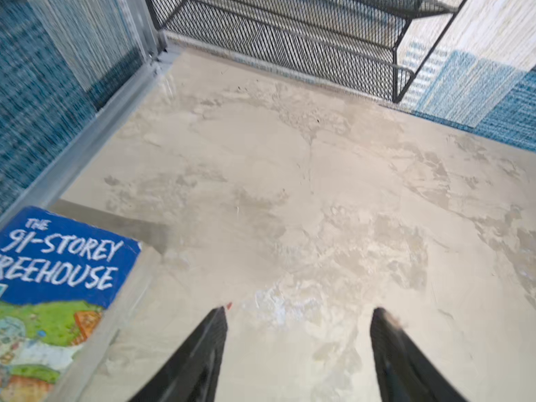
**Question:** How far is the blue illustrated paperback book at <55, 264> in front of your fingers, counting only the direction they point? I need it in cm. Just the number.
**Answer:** 8.6

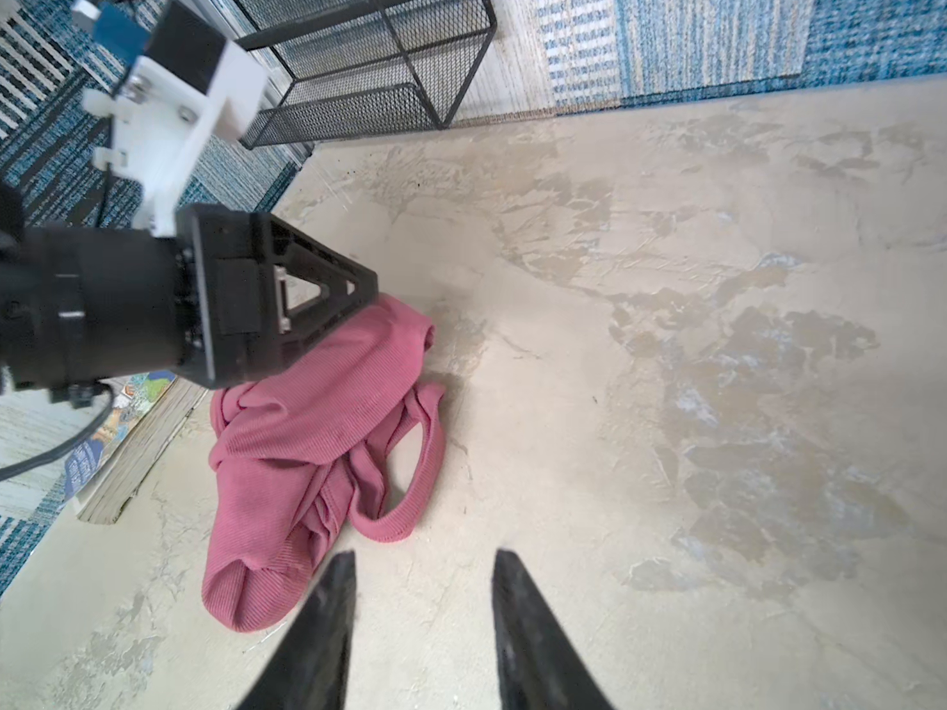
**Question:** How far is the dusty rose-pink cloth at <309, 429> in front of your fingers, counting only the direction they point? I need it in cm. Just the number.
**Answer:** 16.0

